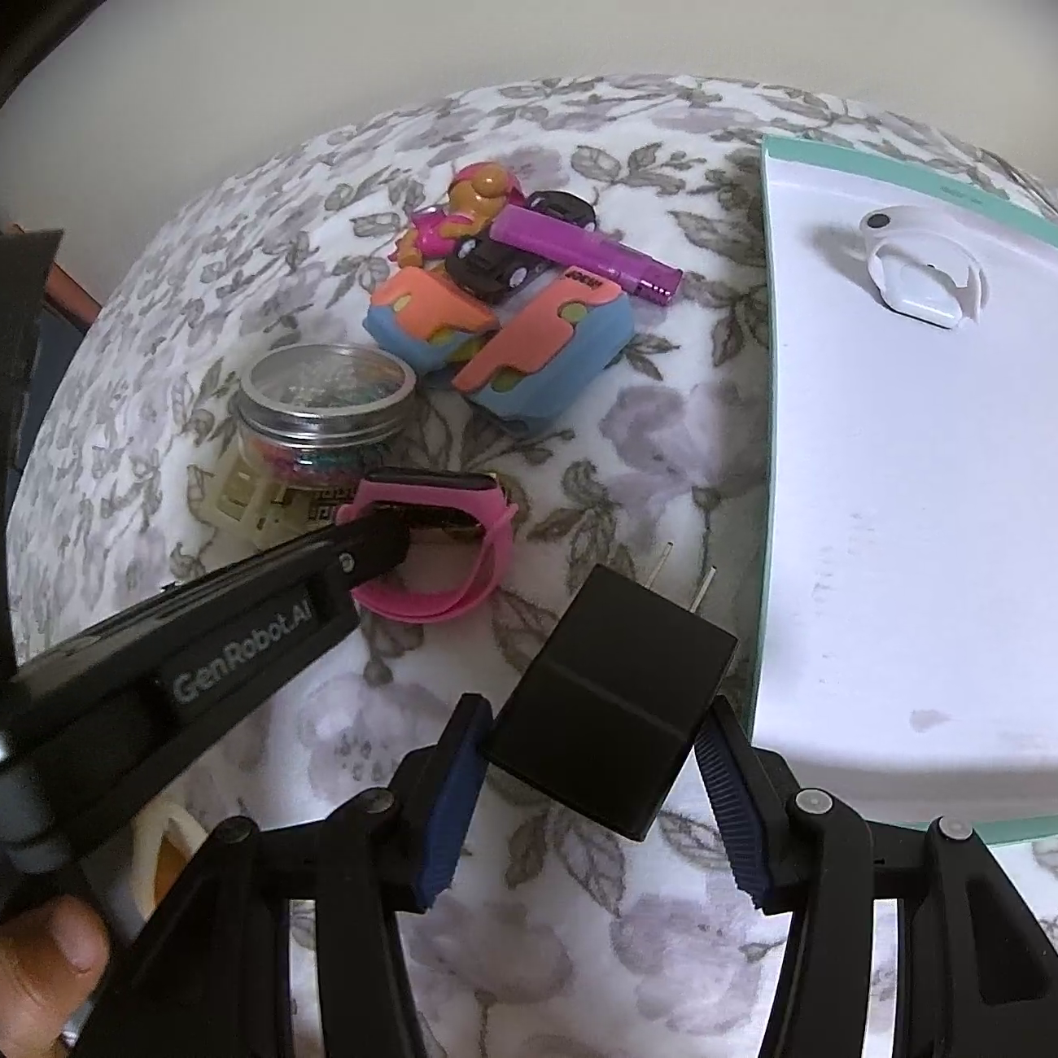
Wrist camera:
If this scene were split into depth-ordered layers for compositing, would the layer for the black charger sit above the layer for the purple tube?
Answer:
yes
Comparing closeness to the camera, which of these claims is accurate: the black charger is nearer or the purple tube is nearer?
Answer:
the black charger is nearer
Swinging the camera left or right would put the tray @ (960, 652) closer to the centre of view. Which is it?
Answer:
right
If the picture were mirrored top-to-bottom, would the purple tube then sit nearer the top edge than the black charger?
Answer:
no
